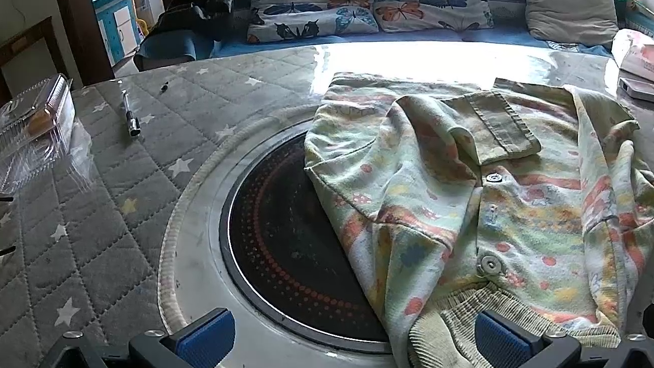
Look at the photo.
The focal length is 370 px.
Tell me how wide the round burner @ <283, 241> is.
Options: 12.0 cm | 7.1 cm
7.1 cm
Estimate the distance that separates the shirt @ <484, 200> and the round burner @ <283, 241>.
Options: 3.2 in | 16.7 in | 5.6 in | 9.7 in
5.6 in
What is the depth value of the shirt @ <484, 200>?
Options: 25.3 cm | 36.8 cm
25.3 cm
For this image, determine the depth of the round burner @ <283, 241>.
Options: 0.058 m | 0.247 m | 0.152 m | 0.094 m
0.247 m
